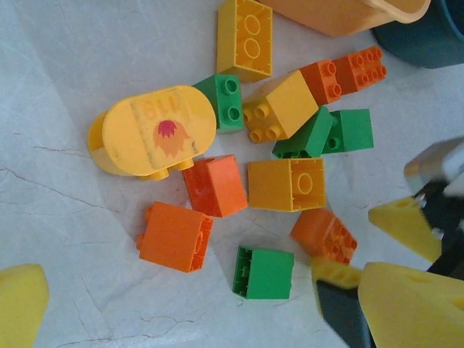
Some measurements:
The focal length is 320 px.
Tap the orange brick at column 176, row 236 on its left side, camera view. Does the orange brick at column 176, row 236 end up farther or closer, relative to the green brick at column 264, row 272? Closer.
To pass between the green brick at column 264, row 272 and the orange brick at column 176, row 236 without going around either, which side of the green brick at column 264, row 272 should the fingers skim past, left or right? Left.
